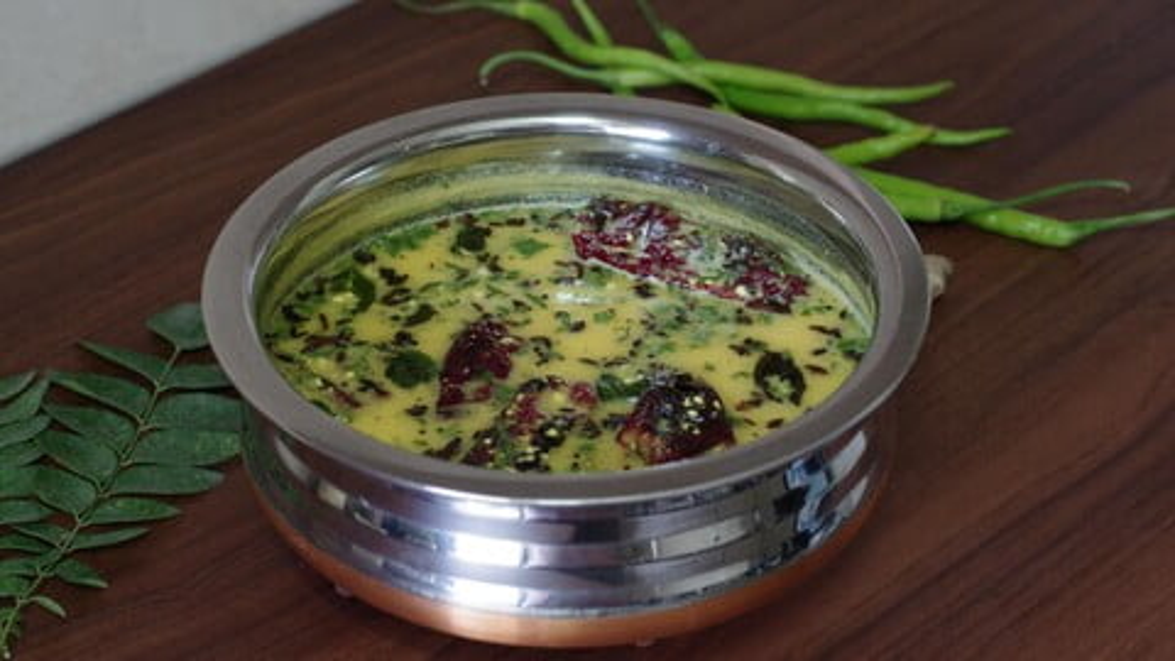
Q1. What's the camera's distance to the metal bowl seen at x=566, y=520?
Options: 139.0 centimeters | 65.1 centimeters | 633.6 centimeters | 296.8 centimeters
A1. 65.1 centimeters

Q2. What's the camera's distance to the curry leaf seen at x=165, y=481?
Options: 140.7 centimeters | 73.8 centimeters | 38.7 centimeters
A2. 73.8 centimeters

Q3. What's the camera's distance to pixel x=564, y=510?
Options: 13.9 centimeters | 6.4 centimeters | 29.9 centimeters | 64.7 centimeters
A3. 64.7 centimeters

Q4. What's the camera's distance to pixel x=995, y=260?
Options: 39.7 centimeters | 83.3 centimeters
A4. 83.3 centimeters

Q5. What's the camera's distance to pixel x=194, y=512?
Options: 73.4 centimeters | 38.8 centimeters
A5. 73.4 centimeters

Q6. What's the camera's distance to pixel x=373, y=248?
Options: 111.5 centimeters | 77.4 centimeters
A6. 77.4 centimeters

